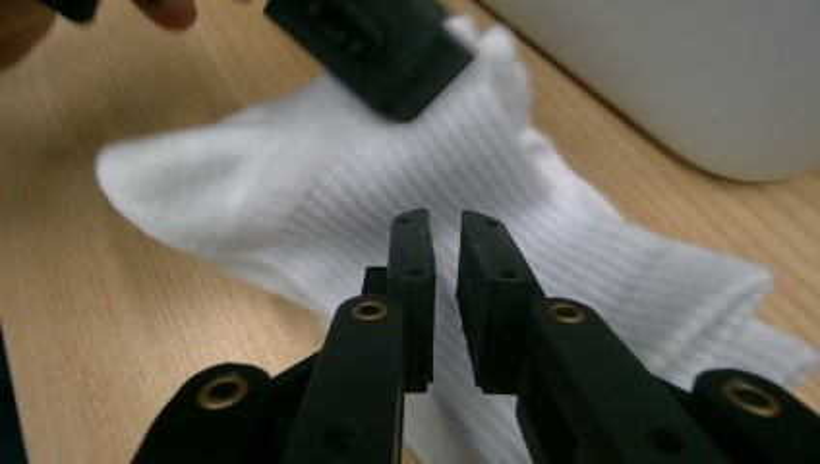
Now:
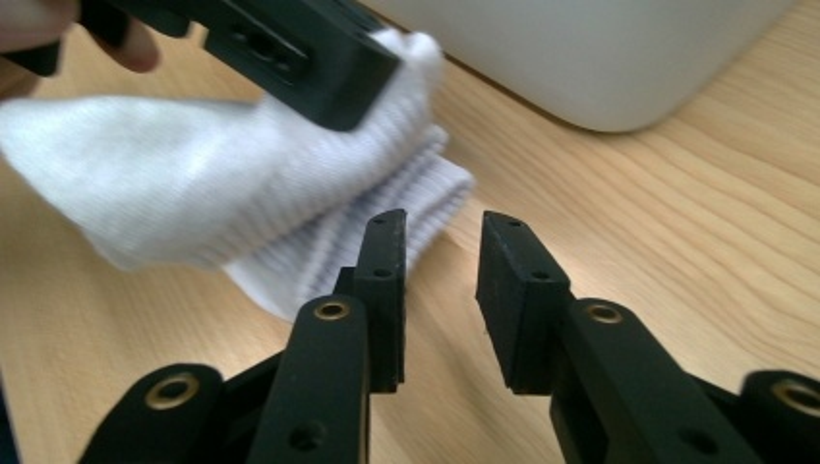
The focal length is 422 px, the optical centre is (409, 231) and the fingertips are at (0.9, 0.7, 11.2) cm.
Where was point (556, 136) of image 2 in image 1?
[667, 172]
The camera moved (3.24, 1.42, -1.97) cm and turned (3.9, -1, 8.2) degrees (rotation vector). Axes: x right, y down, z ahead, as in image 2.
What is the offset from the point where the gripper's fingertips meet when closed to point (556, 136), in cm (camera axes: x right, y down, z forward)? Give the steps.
Same point in image 1: (667, 172)
Lens distortion: small
Without the rotation = (667, 172) rotated by (-3.9, 1, -8.2) degrees = (665, 164)
Shift in x = 665 - 556 = 109 px
Pixels from centre = 665 - 409 = 256 px
Depth = (focal length * move right - pixels from centre * move ahead) / shift = (422 * 3.24 - 256 * (-1.97)) / 109 = (1367.28 - (-504.32)) / 109 = 1871.6 / 109 = 17.2 cm
Right of the camera = (x - centre x) * depth / focal length = (556 - 409) * 17.2 / 422 = 6.0 cm
Down from the camera = (y - centre y) * depth / focal length = (136 - 231) * 17.2 / 422 = -3.9 cm
From the fingertips = (right, down, depth) - fingertips = (6.0, -3.9, 17.2) - (0.9, 0.7, 11.2) = (5.1, -4.6, 6.0) cm
Between the fingers? no
